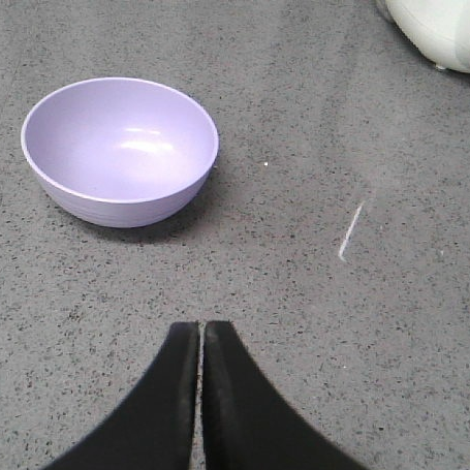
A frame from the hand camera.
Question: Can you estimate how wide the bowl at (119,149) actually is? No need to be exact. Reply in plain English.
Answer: The bowl at (119,149) has a width of 13 centimetres.

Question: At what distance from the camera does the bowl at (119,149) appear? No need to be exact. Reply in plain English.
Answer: Looking through the camera, the bowl at (119,149) is about 41 centimetres away.

